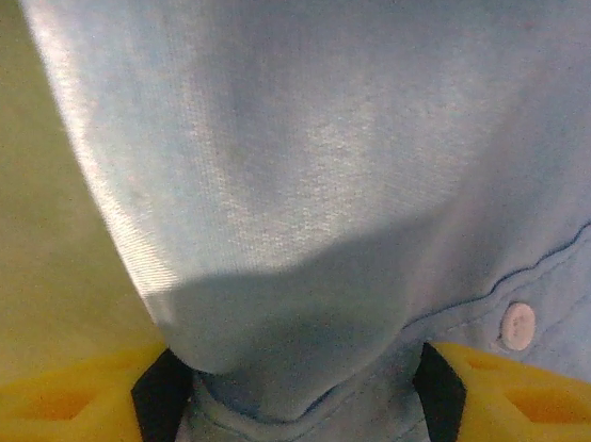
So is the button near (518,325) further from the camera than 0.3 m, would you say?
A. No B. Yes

A.

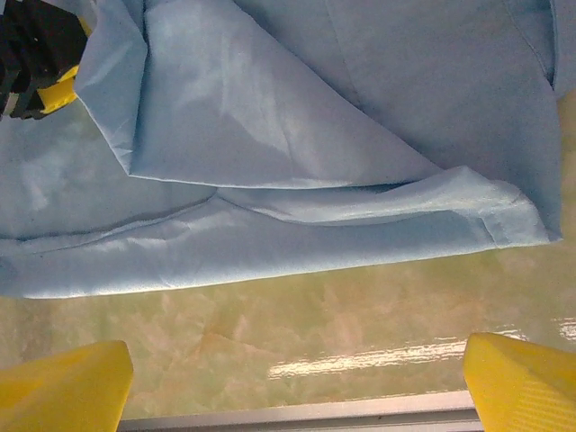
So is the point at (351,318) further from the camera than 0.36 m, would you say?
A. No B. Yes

A.

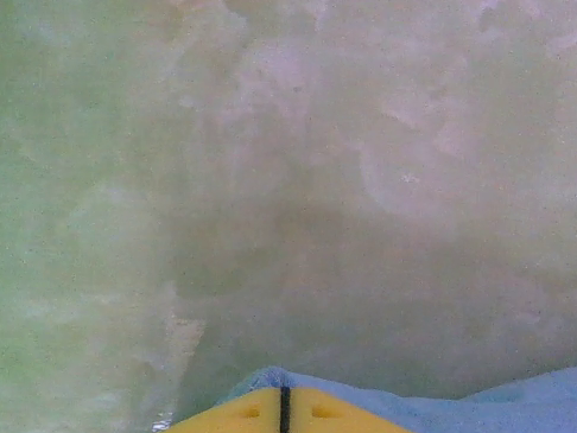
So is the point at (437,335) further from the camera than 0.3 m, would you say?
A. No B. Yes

A.

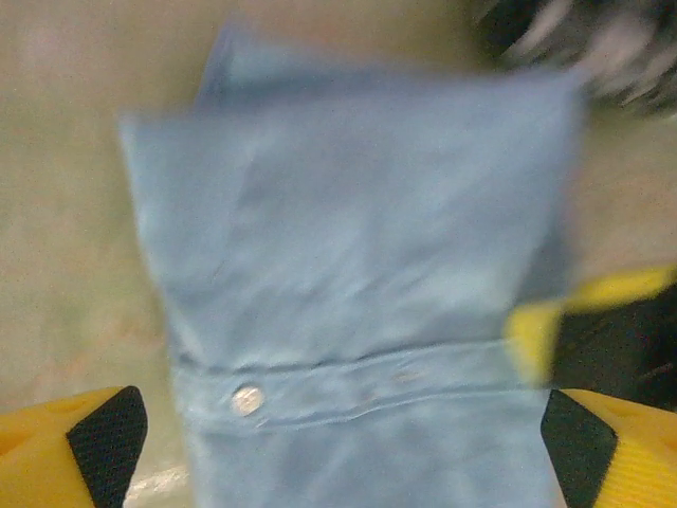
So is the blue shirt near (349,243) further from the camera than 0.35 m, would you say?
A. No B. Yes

A.

